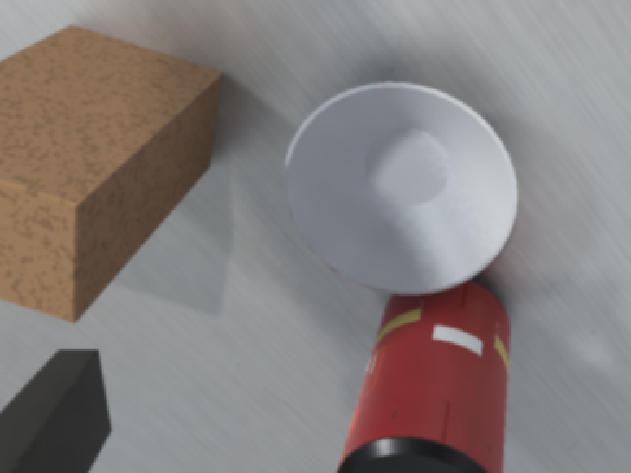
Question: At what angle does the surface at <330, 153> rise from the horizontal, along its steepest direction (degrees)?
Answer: 46°.

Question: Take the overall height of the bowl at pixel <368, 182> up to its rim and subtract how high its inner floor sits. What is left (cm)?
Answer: 3.0 cm.

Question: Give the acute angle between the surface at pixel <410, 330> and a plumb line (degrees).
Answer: 0°.

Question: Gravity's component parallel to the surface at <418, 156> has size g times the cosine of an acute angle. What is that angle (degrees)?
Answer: 90°.

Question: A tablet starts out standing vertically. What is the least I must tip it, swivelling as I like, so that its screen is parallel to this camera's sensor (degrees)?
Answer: 56°.

